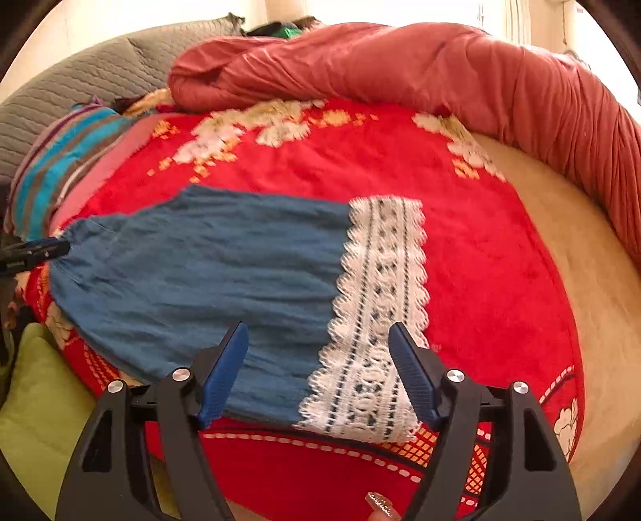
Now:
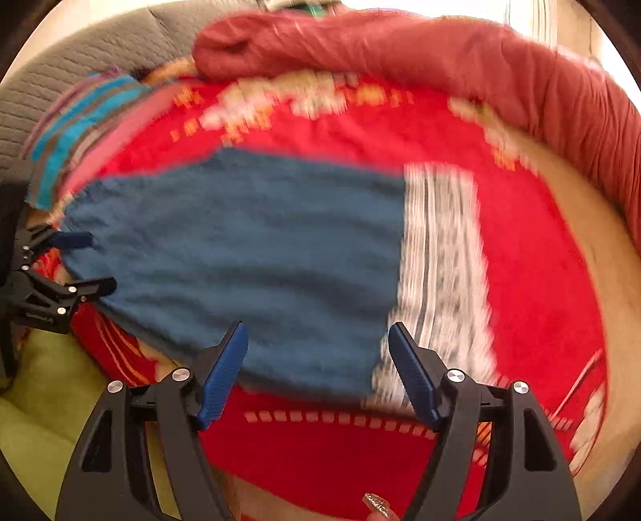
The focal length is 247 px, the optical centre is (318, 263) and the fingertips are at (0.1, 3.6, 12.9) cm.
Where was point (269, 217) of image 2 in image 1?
[226, 253]
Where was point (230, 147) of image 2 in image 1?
[198, 182]
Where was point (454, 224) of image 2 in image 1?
[395, 252]
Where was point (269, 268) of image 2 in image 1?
[223, 306]
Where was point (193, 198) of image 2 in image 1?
[163, 236]
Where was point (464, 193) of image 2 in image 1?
[409, 218]
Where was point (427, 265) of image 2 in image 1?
[364, 296]
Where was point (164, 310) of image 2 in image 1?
[135, 344]
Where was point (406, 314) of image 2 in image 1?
[338, 348]
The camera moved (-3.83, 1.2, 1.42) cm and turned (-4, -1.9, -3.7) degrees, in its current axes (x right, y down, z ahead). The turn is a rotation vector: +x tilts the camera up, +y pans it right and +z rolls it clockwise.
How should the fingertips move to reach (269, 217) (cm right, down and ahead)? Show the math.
Same point in image 1: (226, 253)
Lens distortion: too large to triangulate
Depth by eye ~ 20.3 cm
Right of the camera ~ -4.2 cm
Down from the camera ~ -3.9 cm
Offset = (right, down, depth) - fingertips = (-4.2, -3.9, 20.3) - (0.1, 3.6, 12.9) = (-4.3, -7.5, 7.4) cm
If I closed now, would that point be between the fingertips? no
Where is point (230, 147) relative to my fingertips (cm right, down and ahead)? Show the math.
Same point in image 1: (198, 182)
Lens distortion: too large to triangulate
Depth by eye ~ 27.4 cm
Right of the camera ~ -11.2 cm
Down from the camera ~ -14.7 cm
Offset = (right, down, depth) - fingertips = (-11.2, -14.7, 27.4) - (0.1, 3.6, 12.9) = (-11.3, -18.3, 14.5) cm
If I closed now, would that point be between the fingertips? no
